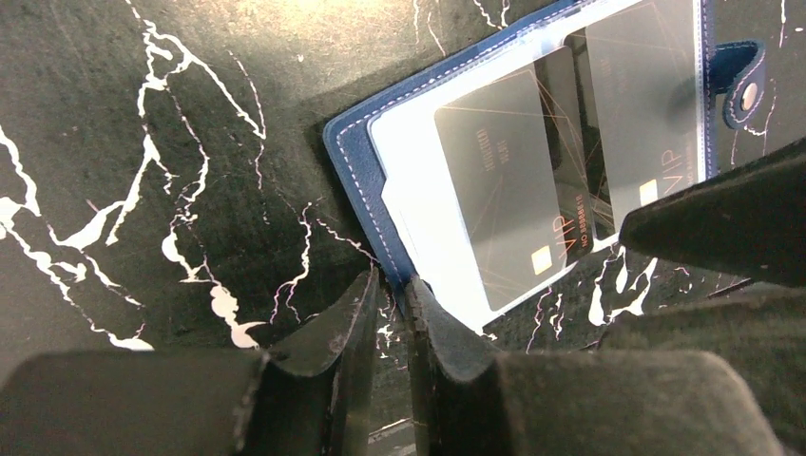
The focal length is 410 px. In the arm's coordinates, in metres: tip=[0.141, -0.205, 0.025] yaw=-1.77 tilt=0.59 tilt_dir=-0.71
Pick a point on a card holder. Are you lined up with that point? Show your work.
Card holder: pixel (496, 165)
Spot straight below the gripper: (389, 280)
Gap right in the image ≈ 0.035 m
Gap up in the image ≈ 0.042 m
Image right, in the arm's axes = (cos(yaw), sin(yaw)) = (cos(-1.77), sin(-1.77)) = (-0.198, -0.980)
Image up, in the arm's axes = (-sin(yaw), cos(yaw)) = (0.980, -0.198)
Move = gap right * image right + gap up * image up = 0.035 * (-0.198, -0.980) + 0.042 * (0.980, -0.198) = (0.034, -0.043) m
New position = tip + move = (0.141, -0.205) + (0.034, -0.043) = (0.175, -0.248) m
Distance to move = sqrt(0.034^2 + (-0.043)^2) = 0.055 m
Lined up (within 0.02 m)? 0.055 >= 0.02, so no
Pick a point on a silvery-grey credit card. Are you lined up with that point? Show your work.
Silvery-grey credit card: pixel (505, 127)
Spot straight below the gripper: (389, 280)
Gap right in the image ≈ 0.037 m
Gap up in the image ≈ 0.054 m
Image right, in the arm's axes = (cos(yaw), sin(yaw)) = (cos(-1.77), sin(-1.77)) = (-0.198, -0.980)
Image up, in the arm's axes = (-sin(yaw), cos(yaw)) = (0.980, -0.198)
Move = gap right * image right + gap up * image up = 0.037 * (-0.198, -0.980) + 0.054 * (0.980, -0.198) = (0.046, -0.047) m
New position = tip + move = (0.141, -0.205) + (0.046, -0.047) = (0.187, -0.252) m
Distance to move = sqrt(0.046^2 + (-0.047)^2) = 0.066 m
Lined up (within 0.02 m)? 0.066 >= 0.02, so no
